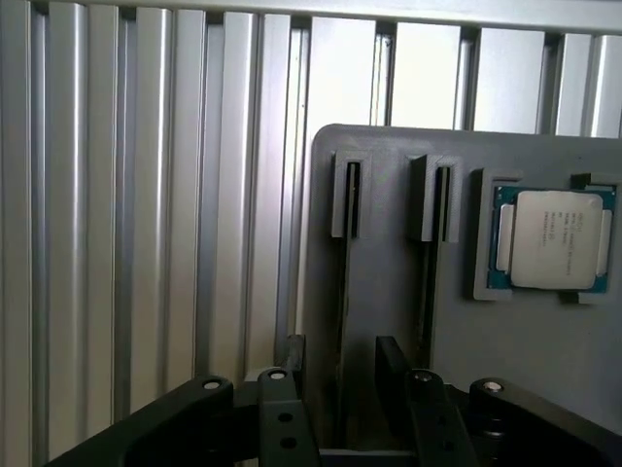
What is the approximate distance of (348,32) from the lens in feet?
0.58

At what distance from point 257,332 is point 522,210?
0.432 feet

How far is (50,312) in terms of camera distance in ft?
0.60

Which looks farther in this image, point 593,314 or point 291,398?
point 593,314

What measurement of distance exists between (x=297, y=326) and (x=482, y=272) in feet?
0.29

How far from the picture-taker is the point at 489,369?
0.18m

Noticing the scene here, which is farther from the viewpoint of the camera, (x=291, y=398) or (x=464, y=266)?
(x=464, y=266)

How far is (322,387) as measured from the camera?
182mm

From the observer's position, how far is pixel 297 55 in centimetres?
17.9

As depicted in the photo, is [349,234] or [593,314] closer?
[349,234]

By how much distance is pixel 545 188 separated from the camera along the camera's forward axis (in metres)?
0.16

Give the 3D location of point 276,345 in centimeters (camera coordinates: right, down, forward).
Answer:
(-1.6, 5.3, 18.7)

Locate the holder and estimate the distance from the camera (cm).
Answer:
(525, 350), 18.0 cm

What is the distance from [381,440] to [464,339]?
0.204 feet

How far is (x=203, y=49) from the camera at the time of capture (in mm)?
177

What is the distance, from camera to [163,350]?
186 mm

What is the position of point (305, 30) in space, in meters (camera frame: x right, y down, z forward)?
(-0.002, -0.097, 0.179)

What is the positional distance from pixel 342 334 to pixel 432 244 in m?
0.06
